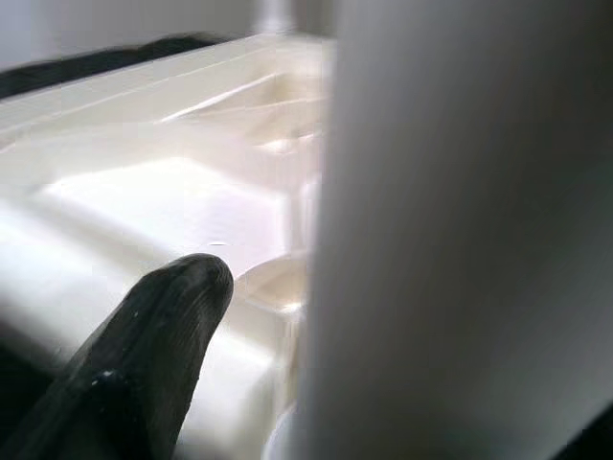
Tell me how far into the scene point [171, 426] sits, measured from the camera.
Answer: 6.6cm
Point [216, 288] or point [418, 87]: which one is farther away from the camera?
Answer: Point [216, 288]
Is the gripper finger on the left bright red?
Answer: No, it's black
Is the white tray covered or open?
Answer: The white tray is open at the top.
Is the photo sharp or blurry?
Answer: Mostly blurry
